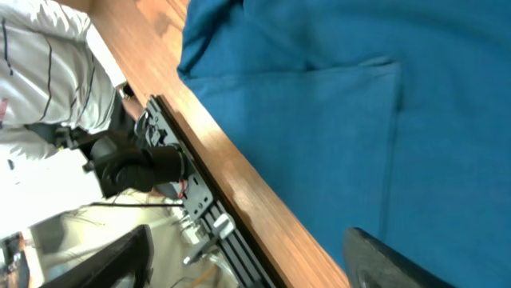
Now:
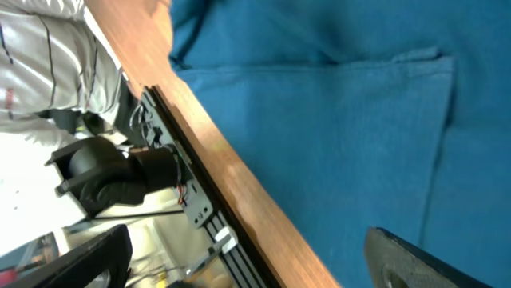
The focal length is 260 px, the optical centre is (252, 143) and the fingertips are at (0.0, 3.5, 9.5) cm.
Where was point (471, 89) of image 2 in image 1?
[411, 86]
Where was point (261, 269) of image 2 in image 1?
[256, 251]
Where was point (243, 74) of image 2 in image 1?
[242, 80]
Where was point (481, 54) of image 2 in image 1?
[415, 61]
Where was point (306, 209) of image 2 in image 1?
[295, 189]
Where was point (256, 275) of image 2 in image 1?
[253, 257]
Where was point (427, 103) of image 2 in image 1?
[382, 98]
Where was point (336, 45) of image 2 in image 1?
[315, 55]
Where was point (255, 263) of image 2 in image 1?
[251, 246]
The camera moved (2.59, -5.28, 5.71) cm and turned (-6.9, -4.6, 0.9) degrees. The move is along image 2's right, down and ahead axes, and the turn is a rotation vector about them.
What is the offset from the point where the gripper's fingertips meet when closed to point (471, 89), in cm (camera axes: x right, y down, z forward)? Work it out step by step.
Match in image 1: (411, 86)
Lens distortion: small
With the camera's turn undone = (411, 86) rotated by (6.9, 4.6, -0.9) degrees = (447, 45)
Disparity in y = 45 - 89 = -44 px
Pixels from centre = 45 - 143 = -98 px
Depth = (focal length * move down - pixels from centre * move ahead) / disparity = (260 * (-5.28) - (-98) * 5.71) / (-44) = (-1372.8 - (-559.58)) / (-44) = -813.22 / (-44) = 18.5 cm
Right of the camera ≈ 15.8 cm
Down from the camera ≈ -3.8 cm
Offset = (right, down, depth) - fingertips = (15.8, -3.8, 18.5) - (0.0, 3.5, 9.5) = (15.8, -7.3, 9.0) cm
Between the fingers? no
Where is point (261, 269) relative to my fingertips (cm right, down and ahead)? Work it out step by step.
Match in image 1: (256, 251)
Lens distortion: small
With the camera's turn undone = (256, 251) rotated by (6.9, 4.6, -0.9) degrees = (278, 216)
Disparity in y = 216 - 269 = -53 px
Pixels from centre = 216 - 143 = 73 px
Depth = (focal length * move down - pixels from centre * move ahead) / disparity = (260 * (-5.28) - 73 * 5.71) / (-53) = (-1372.8 - 416.83) / (-53) = -1789.63 / (-53) = 33.8 cm
Right of the camera = (x - centre x) * depth / focal length = (261 - 252) * 33.8 / 260 = 1.2 cm
Down from the camera = (y - centre y) * depth / focal length = (269 - 143) * 33.8 / 260 = 16.4 cm
Offset = (right, down, depth) - fingertips = (1.2, 16.4, 33.8) - (0.0, 3.5, 9.5) = (1.2, 12.9, 24.3) cm
Between the fingers? no
